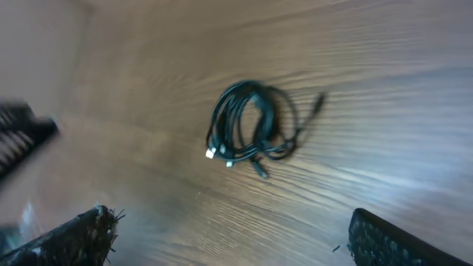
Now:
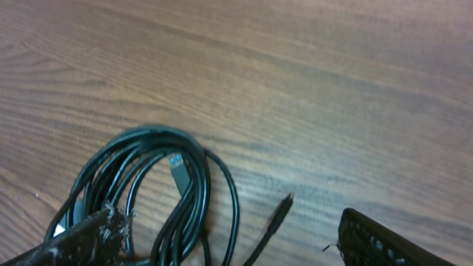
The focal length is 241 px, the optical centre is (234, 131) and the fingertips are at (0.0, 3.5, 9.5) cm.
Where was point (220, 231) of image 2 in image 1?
[287, 126]
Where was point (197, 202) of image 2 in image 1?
[268, 113]
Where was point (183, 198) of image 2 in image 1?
[260, 113]
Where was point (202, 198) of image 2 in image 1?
[271, 110]
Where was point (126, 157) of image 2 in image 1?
[229, 102]
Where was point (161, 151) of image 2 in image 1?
[246, 96]
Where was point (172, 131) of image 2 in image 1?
[247, 82]
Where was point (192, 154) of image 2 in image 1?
[261, 91]
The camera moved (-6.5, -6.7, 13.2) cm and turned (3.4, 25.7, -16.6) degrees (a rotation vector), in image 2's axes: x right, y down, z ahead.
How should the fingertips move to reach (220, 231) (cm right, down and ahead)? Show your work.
In image 1: (287, 126)
Lens distortion: small
Without the rotation = (287, 126) rotated by (-3.4, -25.7, 16.6) degrees = (176, 140)
Disparity in y = 140 - 231 = -91 px
Pixels from centre = 140 - 131 = 9 px
Depth = (focal length × move down - pixels from centre × move ahead) / disparity = (241 × (-6.7) - 9 × 13.2) / (-91) = (-1614.7 - 118.8) / (-91) = -1733.5 / (-91) = 19.0 cm
Right of the camera = (x - centre x) × depth / focal length = (220 - 234) × 19.0 / 241 = -1.1 cm
Down from the camera = (y - centre y) × depth / focal length = (231 - 131) × 19.0 / 241 = 7.9 cm
Offset = (right, down, depth) - fingertips = (-1.1, 7.9, 19.0) - (0.0, 3.5, 9.5) = (-1.1, 4.4, 9.5) cm
Between the fingers? no
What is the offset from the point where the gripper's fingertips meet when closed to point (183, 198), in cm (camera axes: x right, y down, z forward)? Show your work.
In image 1: (260, 113)
Lens distortion: small
Without the rotation = (260, 113) rotated by (-3.4, -25.7, 16.6) degrees = (152, 119)
Disparity in y = 119 - 198 = -79 px
Pixels from centre = 119 - 131 = -12 px
Depth = (focal length × move down - pixels from centre × move ahead) / disparity = (241 × (-6.7) - (-12) × 13.2) / (-79) = (-1614.7 - (-158.4)) / (-79) = -1456.3 / (-79) = 18.4 cm
Right of the camera = (x - centre x) × depth / focal length = (183 - 234) × 18.4 / 241 = -3.9 cm
Down from the camera = (y - centre y) × depth / focal length = (198 - 131) × 18.4 / 241 = 5.1 cm
Offset = (right, down, depth) - fingertips = (-3.9, 5.1, 18.4) - (0.0, 3.5, 9.5) = (-3.9, 1.6, 8.9) cm
Between the fingers? no
